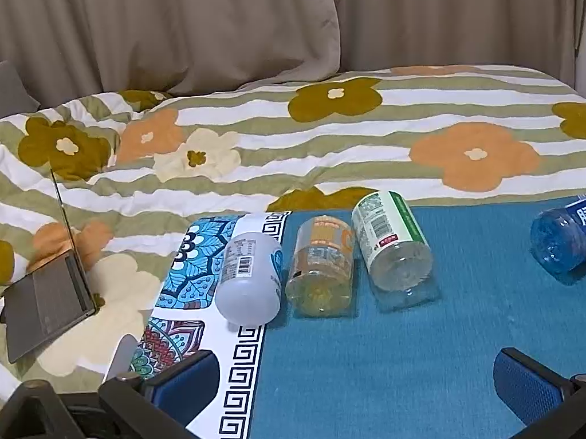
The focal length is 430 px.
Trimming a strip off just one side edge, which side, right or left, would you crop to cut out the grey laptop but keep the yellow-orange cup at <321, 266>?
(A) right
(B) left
B
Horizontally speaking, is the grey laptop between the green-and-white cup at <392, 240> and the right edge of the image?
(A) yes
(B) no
B
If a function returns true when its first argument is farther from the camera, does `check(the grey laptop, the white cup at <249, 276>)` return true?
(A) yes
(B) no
A
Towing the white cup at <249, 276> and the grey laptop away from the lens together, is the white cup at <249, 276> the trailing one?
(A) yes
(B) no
A
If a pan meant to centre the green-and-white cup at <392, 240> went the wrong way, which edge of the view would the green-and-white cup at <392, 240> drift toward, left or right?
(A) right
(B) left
A
